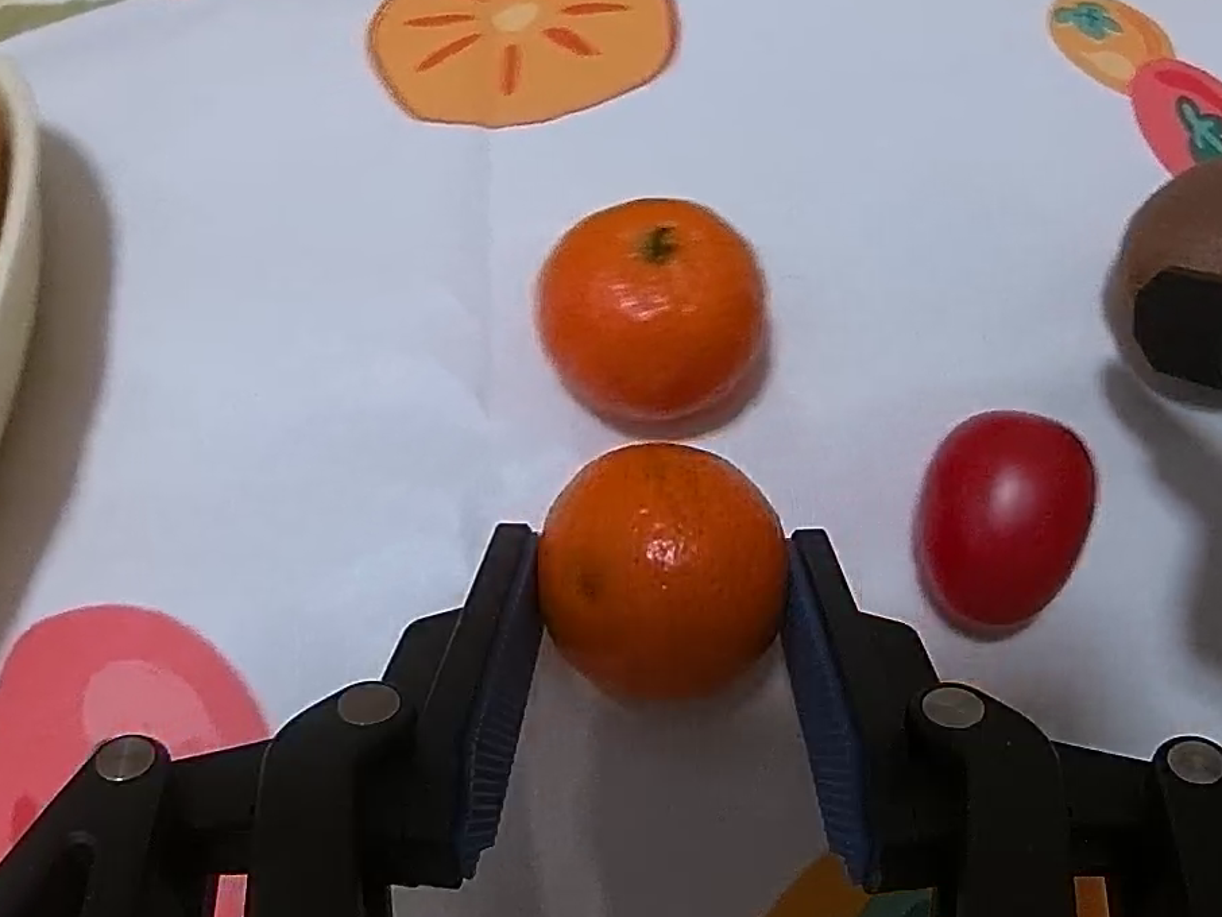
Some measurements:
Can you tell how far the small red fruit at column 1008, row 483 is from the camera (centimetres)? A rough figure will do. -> 12 cm.
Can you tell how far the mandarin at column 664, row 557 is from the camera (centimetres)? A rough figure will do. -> 10 cm.
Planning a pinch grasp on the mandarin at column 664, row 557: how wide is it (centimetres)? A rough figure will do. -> 3 cm.
